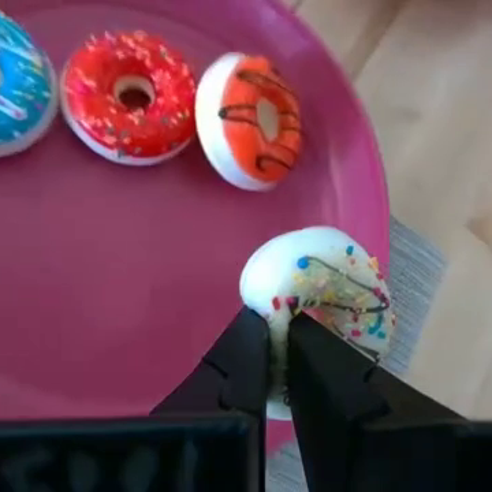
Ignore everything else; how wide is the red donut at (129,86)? 4.6 centimeters
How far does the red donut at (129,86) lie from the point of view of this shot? 16.4 centimeters
